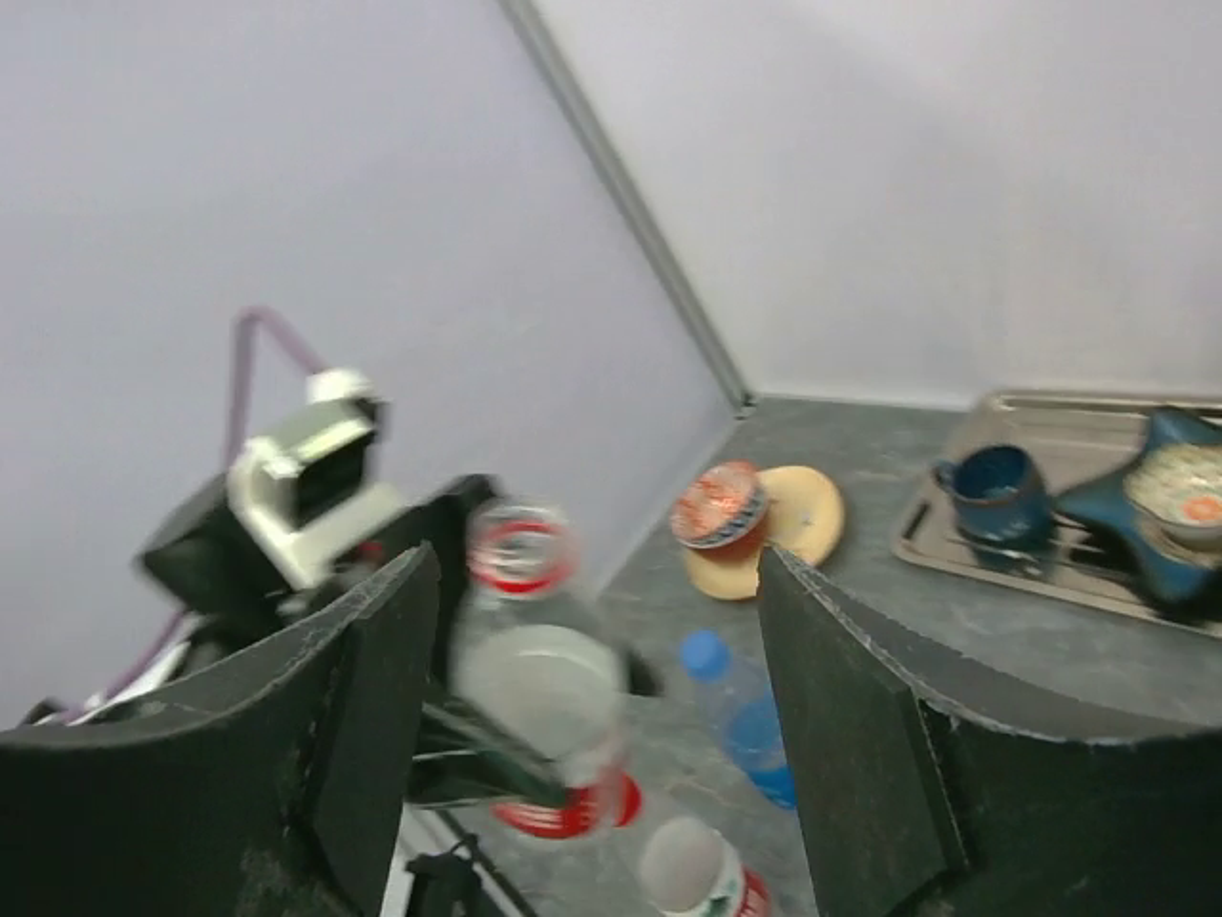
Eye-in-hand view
Query: Smaller in real life: the dark blue cup or the blue cap near (701, 650)? Return JSON.
Result: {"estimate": "blue cap"}
Query: Relative to where the dark blue cup is in the frame, is the blue bottle up or down? Return JSON.
Result: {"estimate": "down"}
Query: In the picture, would the blue bottle be moved right or left to get to the dark blue cup? Return JSON.
Result: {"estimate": "right"}
